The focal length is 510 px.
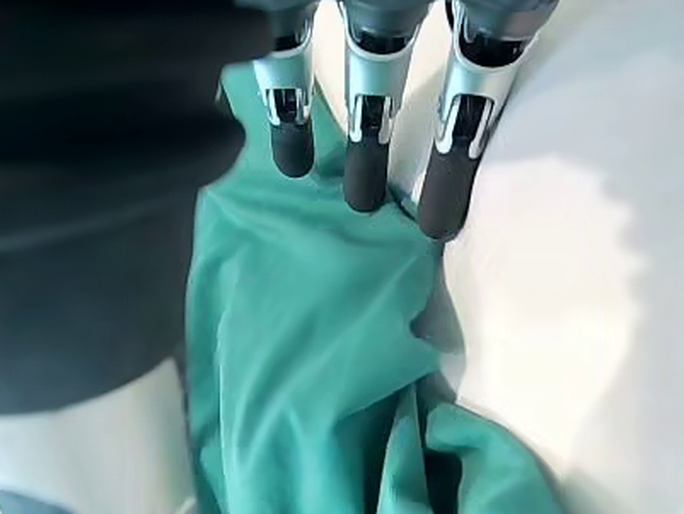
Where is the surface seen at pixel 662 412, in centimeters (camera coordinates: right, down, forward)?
(5.8, 2.8, 9.3)

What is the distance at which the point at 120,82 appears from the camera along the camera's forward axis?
46 mm

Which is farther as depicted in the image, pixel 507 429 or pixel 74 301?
pixel 507 429

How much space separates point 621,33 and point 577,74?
0.037 feet

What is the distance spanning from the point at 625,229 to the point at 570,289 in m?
0.017

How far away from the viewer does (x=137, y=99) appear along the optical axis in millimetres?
48

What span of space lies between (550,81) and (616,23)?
1.7 cm

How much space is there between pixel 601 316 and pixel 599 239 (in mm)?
16

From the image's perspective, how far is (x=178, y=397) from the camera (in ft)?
0.226

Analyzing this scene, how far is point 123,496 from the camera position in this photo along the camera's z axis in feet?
0.209

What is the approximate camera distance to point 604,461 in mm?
100

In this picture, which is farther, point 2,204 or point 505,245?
point 505,245

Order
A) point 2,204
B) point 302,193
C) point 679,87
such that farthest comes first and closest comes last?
point 302,193 → point 679,87 → point 2,204

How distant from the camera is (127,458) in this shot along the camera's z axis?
63 mm

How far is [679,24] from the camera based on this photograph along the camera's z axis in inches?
3.91

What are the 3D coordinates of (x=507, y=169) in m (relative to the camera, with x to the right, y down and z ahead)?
(0.042, -0.022, 0.133)

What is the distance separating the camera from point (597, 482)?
0.332 feet

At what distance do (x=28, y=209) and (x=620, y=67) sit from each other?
11.2 cm

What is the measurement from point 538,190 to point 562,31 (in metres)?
0.037

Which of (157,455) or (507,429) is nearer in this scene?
(157,455)

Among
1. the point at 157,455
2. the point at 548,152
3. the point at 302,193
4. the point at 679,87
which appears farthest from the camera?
the point at 302,193

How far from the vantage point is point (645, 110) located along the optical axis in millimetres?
103

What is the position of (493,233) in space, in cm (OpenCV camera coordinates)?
(3.9, -0.6, 13.4)
